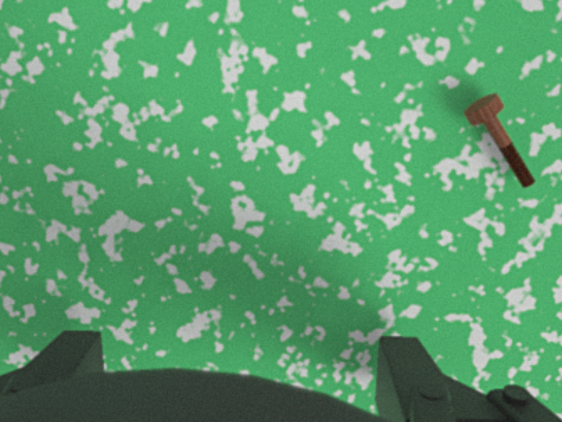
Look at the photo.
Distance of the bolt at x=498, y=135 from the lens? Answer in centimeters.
About 10.7 cm

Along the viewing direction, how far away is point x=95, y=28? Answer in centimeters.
About 10.9 cm

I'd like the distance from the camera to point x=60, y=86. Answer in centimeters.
About 11.2 cm

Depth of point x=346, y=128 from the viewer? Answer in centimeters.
About 11.3 cm

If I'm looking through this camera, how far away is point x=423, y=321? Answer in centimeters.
About 12.5 cm

